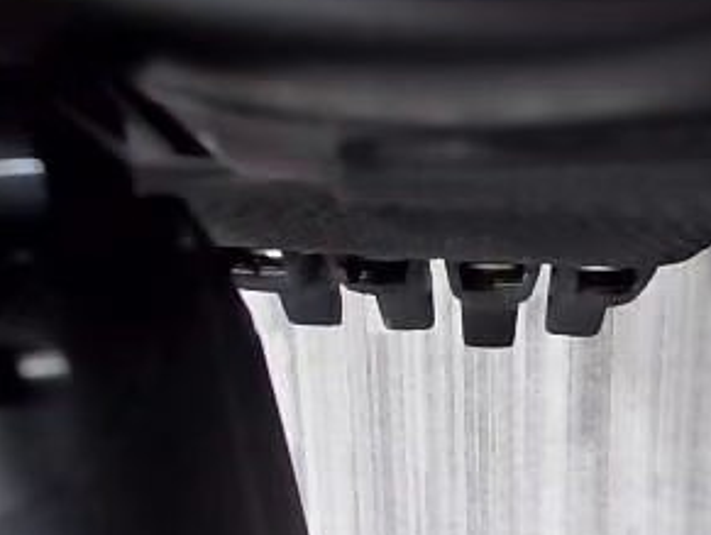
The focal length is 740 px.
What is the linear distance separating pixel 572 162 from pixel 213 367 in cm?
3.8

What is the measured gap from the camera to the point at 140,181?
0.069 meters

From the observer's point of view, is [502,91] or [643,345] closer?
[502,91]

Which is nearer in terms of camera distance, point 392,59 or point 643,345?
point 392,59

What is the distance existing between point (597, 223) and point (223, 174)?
3.5 centimetres

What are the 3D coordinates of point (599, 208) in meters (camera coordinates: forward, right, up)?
(0.068, 0.023, 0.006)

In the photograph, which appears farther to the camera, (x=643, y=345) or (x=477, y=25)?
(x=643, y=345)

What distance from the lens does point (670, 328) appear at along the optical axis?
0.567 metres

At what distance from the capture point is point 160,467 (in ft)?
0.217

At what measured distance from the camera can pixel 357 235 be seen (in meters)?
0.083

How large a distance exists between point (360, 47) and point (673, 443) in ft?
1.981

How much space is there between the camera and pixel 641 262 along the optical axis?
8.6 cm

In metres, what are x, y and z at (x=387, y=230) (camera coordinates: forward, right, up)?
(0.080, 0.003, 0.004)

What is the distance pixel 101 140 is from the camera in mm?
65

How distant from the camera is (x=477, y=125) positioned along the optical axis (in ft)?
0.192

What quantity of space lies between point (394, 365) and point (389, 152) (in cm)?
66.9

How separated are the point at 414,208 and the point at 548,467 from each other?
2.042ft

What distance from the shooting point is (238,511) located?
74 mm

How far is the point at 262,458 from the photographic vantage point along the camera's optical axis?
0.262 feet

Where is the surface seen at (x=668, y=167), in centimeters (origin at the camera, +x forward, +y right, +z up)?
(5.9, 2.6, 0.9)
